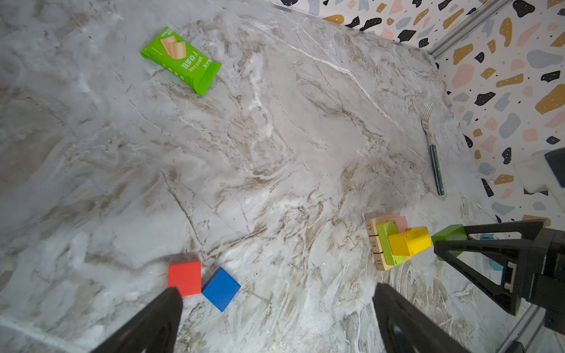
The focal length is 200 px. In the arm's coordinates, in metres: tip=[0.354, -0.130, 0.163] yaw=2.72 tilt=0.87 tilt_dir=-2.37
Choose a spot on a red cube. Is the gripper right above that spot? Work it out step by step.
Red cube: pixel (184, 276)
Where the gripper would land: (224, 276)
Gap right in the picture ≈ -0.039 m
Gap up in the picture ≈ 0.001 m
Picture right, in the arm's axes = (cos(yaw), sin(yaw)) = (cos(2.72), sin(2.72)) = (-0.912, 0.409)
Picture up, in the arm's axes = (-sin(yaw), cos(yaw)) = (-0.409, -0.912)
Move = gap right × picture right + gap up × picture up = -0.039 × (-0.912, 0.409) + 0.001 × (-0.409, -0.912) = (0.035, -0.017) m
Goal = tip + move = (0.354, -0.130) + (0.035, -0.017) = (0.389, -0.147) m
Length of the move = √(0.035² + (-0.017)²) = 0.039 m
Lined up (within 0.02 m)? 0.039 ≥ 0.02, so no
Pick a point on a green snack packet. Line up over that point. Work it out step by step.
Green snack packet: pixel (180, 59)
Where the gripper would land: (224, 276)
Gap right in the picture ≈ -0.077 m
Gap up in the picture ≈ 0.244 m
Picture right, in the arm's axes = (cos(yaw), sin(yaw)) = (cos(2.72), sin(2.72)) = (-0.912, 0.409)
Picture up, in the arm's axes = (-sin(yaw), cos(yaw)) = (-0.409, -0.912)
Move = gap right × picture right + gap up × picture up = -0.077 × (-0.912, 0.409) + 0.244 × (-0.409, -0.912) = (-0.030, -0.254) m
Goal = tip + move = (0.354, -0.130) + (-0.030, -0.254) = (0.324, -0.384) m
Length of the move = √((-0.030)² + (-0.254)²) = 0.256 m
Lined up already (within 0.02 m)? 0.256 ≥ 0.02, so no
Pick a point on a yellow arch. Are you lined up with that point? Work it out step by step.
Yellow arch: pixel (410, 241)
Where the gripper would land: (224, 276)
Gap right in the picture ≈ 0.251 m
Gap up in the picture ≈ 0.038 m
Picture right, in the arm's axes = (cos(yaw), sin(yaw)) = (cos(2.72), sin(2.72)) = (-0.912, 0.409)
Picture up, in the arm's axes = (-sin(yaw), cos(yaw)) = (-0.409, -0.912)
Move = gap right × picture right + gap up × picture up = 0.251 × (-0.912, 0.409) + 0.038 × (-0.409, -0.912) = (-0.244, 0.068) m
Goal = tip + move = (0.354, -0.130) + (-0.244, 0.068) = (0.110, -0.062) m
Length of the move = √((-0.244)² + 0.068²) = 0.253 m
Lined up (within 0.02 m)? 0.253 ≥ 0.02, so no
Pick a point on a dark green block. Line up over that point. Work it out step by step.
Dark green block: pixel (448, 237)
Where the gripper would land: (224, 276)
Gap right in the picture ≈ 0.258 m
Gap up in the picture ≈ 0.040 m
Picture right, in the arm's axes = (cos(yaw), sin(yaw)) = (cos(2.72), sin(2.72)) = (-0.912, 0.409)
Picture up, in the arm's axes = (-sin(yaw), cos(yaw)) = (-0.409, -0.912)
Move = gap right × picture right + gap up × picture up = 0.258 × (-0.912, 0.409) + 0.040 × (-0.409, -0.912) = (-0.252, 0.069) m
Goal = tip + move = (0.354, -0.130) + (-0.252, 0.069) = (0.102, -0.061) m
Length of the move = √((-0.252)² + 0.069²) = 0.261 m
Lined up already (within 0.02 m)? 0.261 ≥ 0.02, so no
